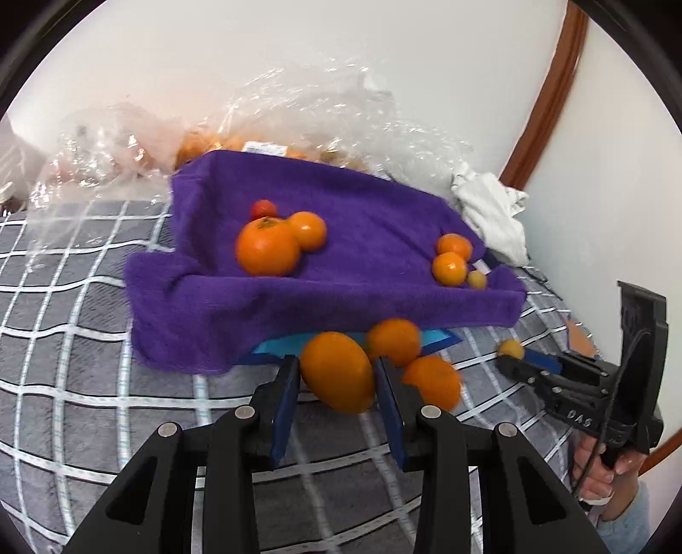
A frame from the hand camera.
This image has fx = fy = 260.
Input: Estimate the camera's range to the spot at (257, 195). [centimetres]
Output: 24 cm.
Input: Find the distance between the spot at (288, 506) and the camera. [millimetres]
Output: 84 mm.
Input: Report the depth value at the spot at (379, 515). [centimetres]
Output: 9 cm.
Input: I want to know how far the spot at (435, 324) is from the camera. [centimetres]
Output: 19 cm.
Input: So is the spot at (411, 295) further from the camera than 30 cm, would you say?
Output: Nope.
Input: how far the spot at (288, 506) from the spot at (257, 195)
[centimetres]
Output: 25 cm.
